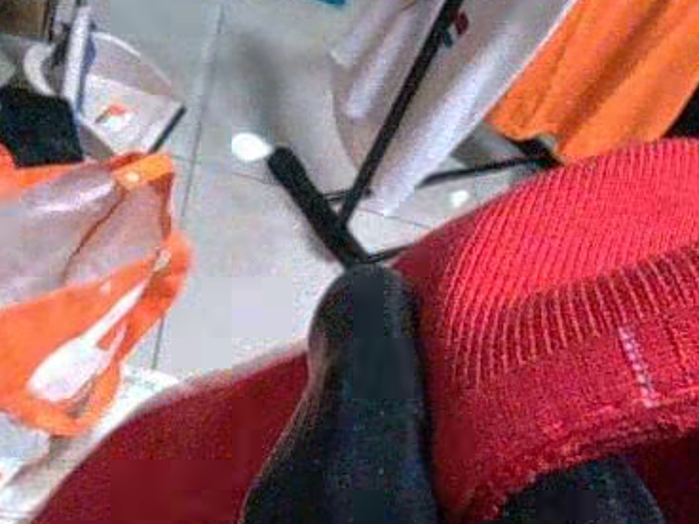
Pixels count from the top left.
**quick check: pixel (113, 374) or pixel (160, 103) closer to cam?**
pixel (113, 374)

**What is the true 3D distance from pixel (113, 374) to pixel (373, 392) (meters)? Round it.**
0.76

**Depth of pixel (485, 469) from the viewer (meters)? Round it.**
0.06

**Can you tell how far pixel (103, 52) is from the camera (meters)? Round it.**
1.22

